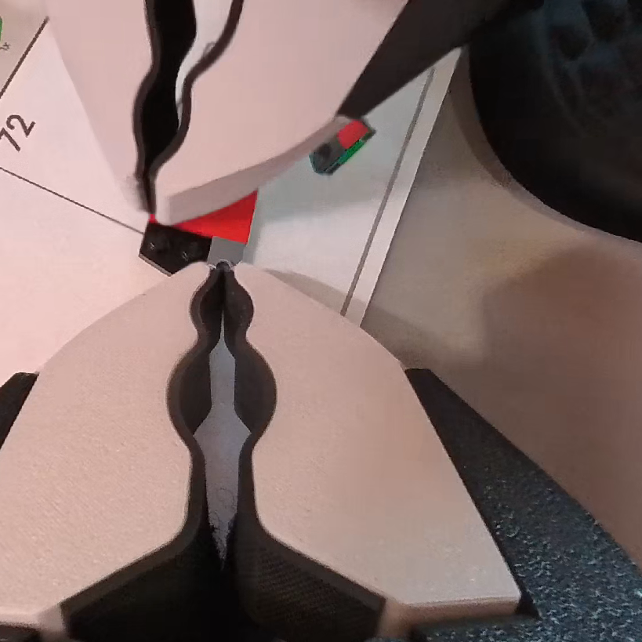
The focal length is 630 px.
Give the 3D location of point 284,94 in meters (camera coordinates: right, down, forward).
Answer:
(-0.006, -0.037, 0.103)

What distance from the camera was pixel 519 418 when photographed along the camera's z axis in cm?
17.3

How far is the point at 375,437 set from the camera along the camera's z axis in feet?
0.28

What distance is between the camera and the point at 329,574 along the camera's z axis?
68 mm

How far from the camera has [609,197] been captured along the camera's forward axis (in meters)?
0.18

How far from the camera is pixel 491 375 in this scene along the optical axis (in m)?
0.17

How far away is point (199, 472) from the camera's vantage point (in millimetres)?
78

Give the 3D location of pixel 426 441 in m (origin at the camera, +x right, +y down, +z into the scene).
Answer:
(0.013, 0.016, 0.086)

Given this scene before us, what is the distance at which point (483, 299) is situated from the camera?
178 mm

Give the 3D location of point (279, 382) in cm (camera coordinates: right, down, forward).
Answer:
(-0.7, 0.9, 9.4)

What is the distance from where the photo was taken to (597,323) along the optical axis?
187 millimetres

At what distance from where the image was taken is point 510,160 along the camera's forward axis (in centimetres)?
18.7
